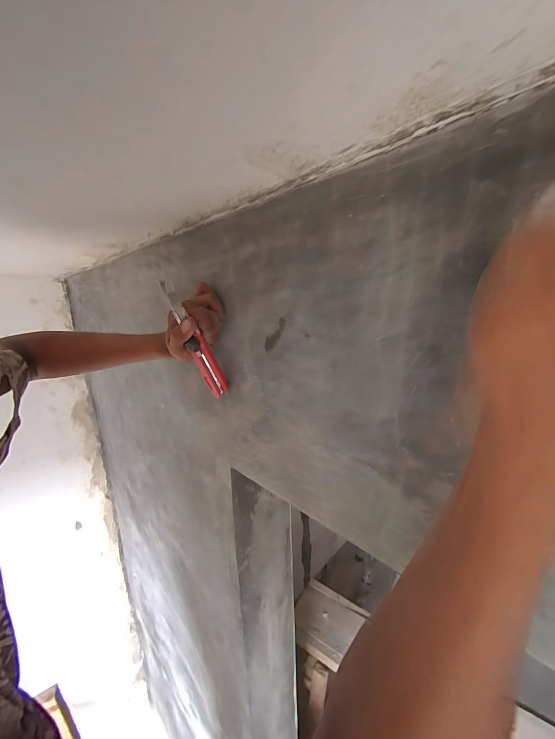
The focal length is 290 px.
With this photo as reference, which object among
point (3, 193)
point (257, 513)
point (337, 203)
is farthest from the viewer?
point (257, 513)

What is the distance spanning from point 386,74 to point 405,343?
16.7cm

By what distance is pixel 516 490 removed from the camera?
11.3cm

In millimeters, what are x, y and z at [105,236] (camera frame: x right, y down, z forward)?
(-278, -216, 460)

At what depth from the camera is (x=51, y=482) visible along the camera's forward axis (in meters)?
1.031

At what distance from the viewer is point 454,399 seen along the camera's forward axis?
0.224m

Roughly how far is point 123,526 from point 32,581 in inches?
13.36

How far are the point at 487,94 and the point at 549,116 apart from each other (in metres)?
0.036

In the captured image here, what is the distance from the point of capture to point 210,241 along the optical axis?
39.1 centimetres

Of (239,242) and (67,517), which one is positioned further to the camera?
(67,517)

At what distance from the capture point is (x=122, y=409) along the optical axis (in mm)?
832

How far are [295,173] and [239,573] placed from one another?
0.624 m

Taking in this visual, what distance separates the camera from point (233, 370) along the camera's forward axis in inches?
16.42

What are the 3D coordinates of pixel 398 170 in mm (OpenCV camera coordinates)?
(93, -153, 219)

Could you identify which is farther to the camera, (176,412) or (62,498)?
(62,498)

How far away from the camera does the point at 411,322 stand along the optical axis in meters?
0.232

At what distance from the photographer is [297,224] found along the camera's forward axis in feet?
0.961

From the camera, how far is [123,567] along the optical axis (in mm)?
1215

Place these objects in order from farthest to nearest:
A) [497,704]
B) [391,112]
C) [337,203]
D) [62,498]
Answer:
[62,498], [337,203], [391,112], [497,704]

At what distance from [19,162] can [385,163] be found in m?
0.346

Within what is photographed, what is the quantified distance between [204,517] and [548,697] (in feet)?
5.582

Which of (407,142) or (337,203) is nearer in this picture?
(407,142)

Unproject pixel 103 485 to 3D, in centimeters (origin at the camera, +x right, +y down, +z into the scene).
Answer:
(-68.5, 45.9, 112.5)
